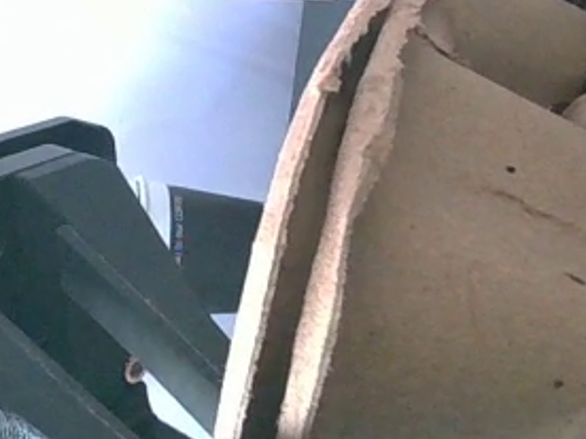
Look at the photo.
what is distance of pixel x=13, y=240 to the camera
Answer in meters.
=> Roughly 0.137 meters.
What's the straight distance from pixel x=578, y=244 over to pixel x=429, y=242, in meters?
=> Roughly 0.024 meters.
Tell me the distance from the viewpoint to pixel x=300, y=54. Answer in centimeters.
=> Roughly 59.0 centimeters.
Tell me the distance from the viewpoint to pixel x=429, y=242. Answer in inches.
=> Roughly 3.9 inches.
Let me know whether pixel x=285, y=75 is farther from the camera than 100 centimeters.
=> Nope.
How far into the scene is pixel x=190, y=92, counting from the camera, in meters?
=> Roughly 0.646 meters.
